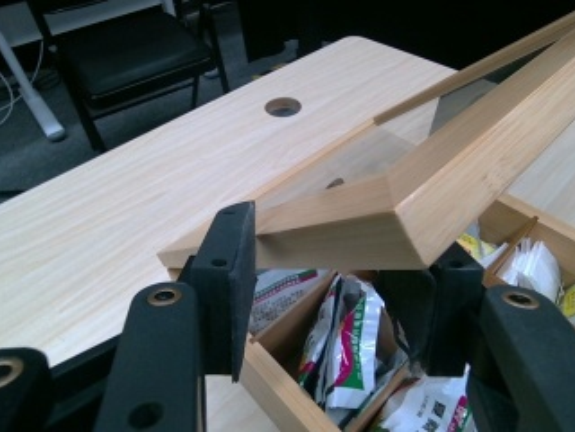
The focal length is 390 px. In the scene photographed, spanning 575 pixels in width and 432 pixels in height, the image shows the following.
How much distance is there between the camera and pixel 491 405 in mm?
67

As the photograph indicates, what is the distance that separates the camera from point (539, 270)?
0.873 ft

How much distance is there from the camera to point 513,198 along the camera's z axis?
29.4cm

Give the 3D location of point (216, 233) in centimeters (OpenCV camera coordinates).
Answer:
(-1.6, 0.4, 8.9)

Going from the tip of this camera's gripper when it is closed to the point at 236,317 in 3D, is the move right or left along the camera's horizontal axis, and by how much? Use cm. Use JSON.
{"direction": "left", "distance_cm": 2.0}

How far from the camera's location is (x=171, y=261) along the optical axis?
0.849 ft

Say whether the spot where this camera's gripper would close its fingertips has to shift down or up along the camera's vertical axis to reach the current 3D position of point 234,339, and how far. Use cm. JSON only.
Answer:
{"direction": "down", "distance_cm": 1.7}

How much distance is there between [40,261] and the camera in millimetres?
363

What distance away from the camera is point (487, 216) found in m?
0.307

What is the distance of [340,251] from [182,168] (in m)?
0.388

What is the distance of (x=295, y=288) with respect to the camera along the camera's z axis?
250 mm

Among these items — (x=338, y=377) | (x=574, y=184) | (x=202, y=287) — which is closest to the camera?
(x=202, y=287)

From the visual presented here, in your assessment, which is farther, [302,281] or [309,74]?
[309,74]

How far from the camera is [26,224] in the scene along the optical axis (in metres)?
0.397

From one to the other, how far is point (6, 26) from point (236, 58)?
96.2cm

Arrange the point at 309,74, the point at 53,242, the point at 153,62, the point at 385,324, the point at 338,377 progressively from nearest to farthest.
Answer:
1. the point at 338,377
2. the point at 385,324
3. the point at 53,242
4. the point at 309,74
5. the point at 153,62

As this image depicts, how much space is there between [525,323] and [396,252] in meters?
0.024

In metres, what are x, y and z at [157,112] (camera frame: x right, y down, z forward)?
(-0.553, -0.439, 1.652)

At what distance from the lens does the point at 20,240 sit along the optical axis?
0.382 m

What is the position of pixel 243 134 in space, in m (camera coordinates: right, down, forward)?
(-0.055, -0.103, 0.490)

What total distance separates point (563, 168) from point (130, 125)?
1.542m

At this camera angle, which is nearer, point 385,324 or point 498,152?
point 498,152

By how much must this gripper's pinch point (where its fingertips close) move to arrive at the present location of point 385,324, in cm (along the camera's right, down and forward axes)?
(5.0, 5.8, 12.2)

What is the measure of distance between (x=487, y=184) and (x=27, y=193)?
479 mm

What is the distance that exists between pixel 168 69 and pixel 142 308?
1151 millimetres

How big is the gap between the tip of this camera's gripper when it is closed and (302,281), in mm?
141

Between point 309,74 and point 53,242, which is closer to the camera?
point 53,242
